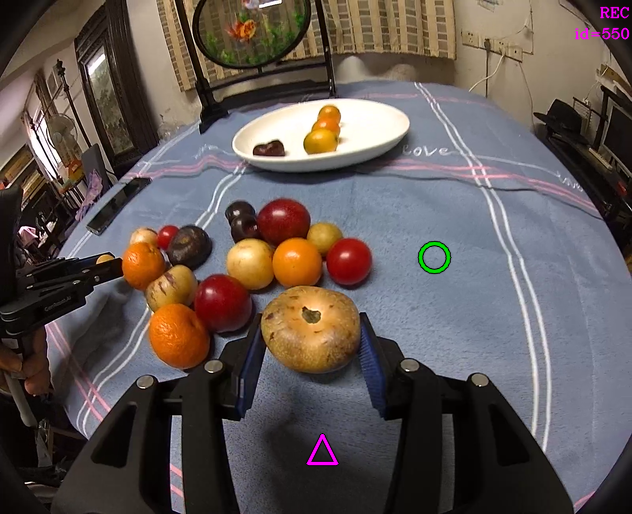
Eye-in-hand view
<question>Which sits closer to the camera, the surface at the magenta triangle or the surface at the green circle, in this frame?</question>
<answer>The surface at the magenta triangle</answer>
